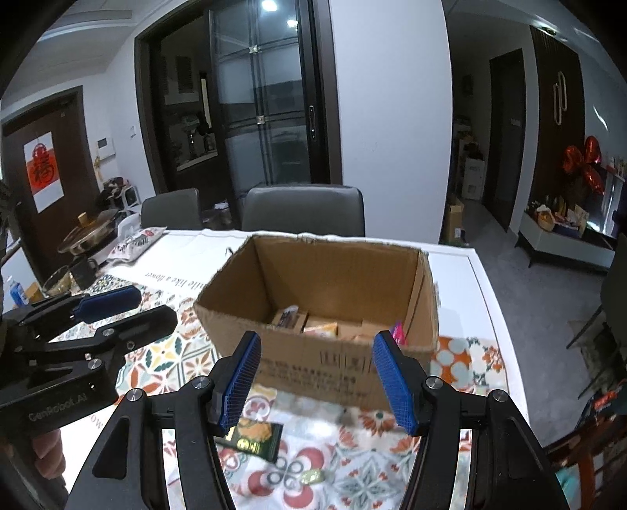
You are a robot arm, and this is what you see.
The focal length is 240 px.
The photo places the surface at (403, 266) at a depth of 28.9 cm.
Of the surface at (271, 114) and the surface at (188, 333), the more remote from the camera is the surface at (271, 114).
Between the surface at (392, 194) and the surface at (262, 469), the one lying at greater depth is the surface at (392, 194).
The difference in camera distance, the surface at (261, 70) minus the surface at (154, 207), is 20.9 cm.
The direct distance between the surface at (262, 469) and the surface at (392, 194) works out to 132.5 cm.
